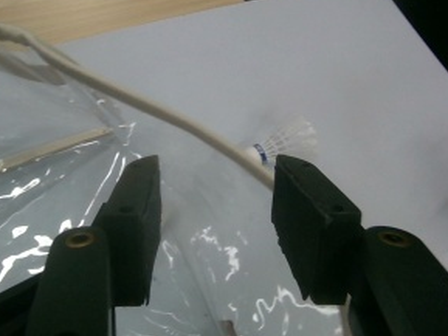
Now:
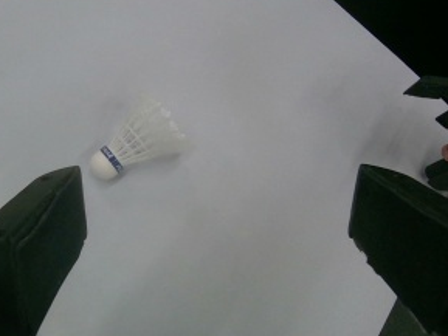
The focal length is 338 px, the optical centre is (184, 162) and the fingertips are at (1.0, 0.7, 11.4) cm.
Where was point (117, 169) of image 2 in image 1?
[263, 162]
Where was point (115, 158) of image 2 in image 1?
[264, 155]
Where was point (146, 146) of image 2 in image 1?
[289, 151]
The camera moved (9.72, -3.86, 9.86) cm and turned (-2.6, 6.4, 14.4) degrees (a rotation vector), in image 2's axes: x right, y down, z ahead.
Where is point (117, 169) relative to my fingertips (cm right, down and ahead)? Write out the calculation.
In image 1: (263, 162)
Lens distortion: small
Corrected for the turn = (263, 162) rotated by (2.6, -6.4, -14.4) degrees = (220, 132)
Shift in x = 220 - 117 = 103 px
Pixels from centre = 220 - 184 = 36 px
Depth = (focal length × move right - pixels from centre × move ahead) / shift = (338 × 9.72 - 36 × 9.86) / 103 = (3285.36 - 354.96) / 103 = 2930.4 / 103 = 28.5 cm
Right of the camera = (x - centre x) × depth / focal length = (117 - 184) × 28.5 / 338 = -5.6 cm
Down from the camera = (y - centre y) × depth / focal length = (169 - 162) × 28.5 / 338 = 0.6 cm
From the fingertips = (right, down, depth) - fingertips = (-5.6, 0.6, 28.5) - (1.0, 0.7, 11.4) = (-6.6, -0.1, 17.1) cm
Would closing now pinch that exact spot? no
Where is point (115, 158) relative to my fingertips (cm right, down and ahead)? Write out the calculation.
In image 1: (264, 155)
Lens distortion: small
Corrected for the turn = (264, 155) rotated by (2.6, -6.4, -14.4) degrees = (220, 125)
Shift in x = 220 - 115 = 105 px
Pixels from centre = 220 - 184 = 36 px
Depth = (focal length × move right - pixels from centre × move ahead) / shift = (338 × 9.72 - 36 × 9.86) / 105 = (3285.36 - 354.96) / 105 = 2930.4 / 105 = 27.9 cm
Right of the camera = (x - centre x) × depth / focal length = (115 - 184) × 27.9 / 338 = -5.7 cm
Down from the camera = (y - centre y) × depth / focal length = (158 - 162) × 27.9 / 338 = -0.3 cm
From the fingertips = (right, down, depth) - fingertips = (-5.7, -0.3, 27.9) - (1.0, 0.7, 11.4) = (-6.7, -1.0, 16.5) cm
Would closing now pinch that exact spot? no
